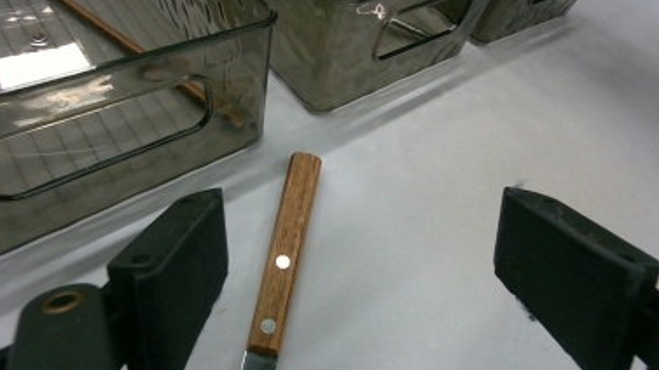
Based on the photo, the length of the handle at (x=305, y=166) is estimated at 0.096 m.
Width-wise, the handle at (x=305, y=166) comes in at 0.014 m.
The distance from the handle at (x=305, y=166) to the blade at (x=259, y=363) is 0.093 m.
